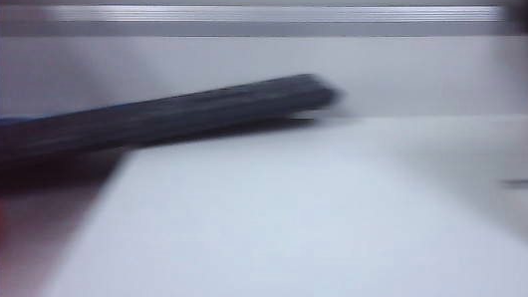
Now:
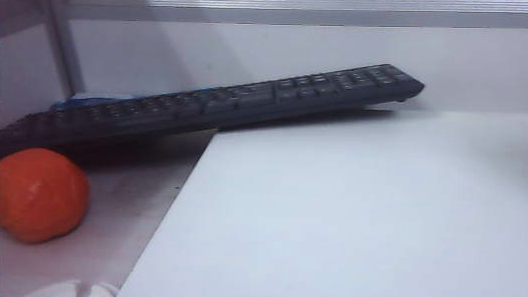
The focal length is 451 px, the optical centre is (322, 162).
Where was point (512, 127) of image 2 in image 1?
[427, 129]
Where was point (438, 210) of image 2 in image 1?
[357, 214]
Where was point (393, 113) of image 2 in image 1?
[313, 121]
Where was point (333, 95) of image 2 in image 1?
[255, 105]
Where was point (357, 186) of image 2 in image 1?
[278, 196]
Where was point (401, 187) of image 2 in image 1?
[322, 194]
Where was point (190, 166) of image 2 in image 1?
[112, 185]
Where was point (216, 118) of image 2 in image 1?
[135, 133]
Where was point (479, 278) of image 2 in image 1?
[393, 277]
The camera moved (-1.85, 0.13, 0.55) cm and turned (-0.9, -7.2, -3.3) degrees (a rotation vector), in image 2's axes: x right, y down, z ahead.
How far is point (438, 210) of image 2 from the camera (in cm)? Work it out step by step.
Same point in image 1: (357, 214)
Lens distortion: small
Corrected for the turn = (357, 214) rotated by (0.9, 7.2, 3.3) degrees = (412, 211)
Disparity in x = 412 - 438 = -26 px
Pixels from centre = 412 - 322 = 90 px
Depth = (focal length · move right - pixels from centre · move ahead) / disparity = (451 · (-1.85) - 90 · 0.55) / (-26) = (-834.35 - 49.5) / (-26) = -883.85 / (-26) = 34.0 cm
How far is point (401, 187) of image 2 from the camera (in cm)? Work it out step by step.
Same point in image 1: (322, 194)
Lens distortion: small
Corrected for the turn = (322, 194) rotated by (0.9, 7.2, 3.3) degrees = (377, 189)
Disparity in x = 377 - 401 = -24 px
Pixels from centre = 377 - 322 = 55 px
Depth = (focal length · move right - pixels from centre · move ahead) / disparity = (451 · (-1.85) - 55 · 0.55) / (-24) = (-834.35 - 30.25) / (-24) = -864.6 / (-24) = 36.0 cm
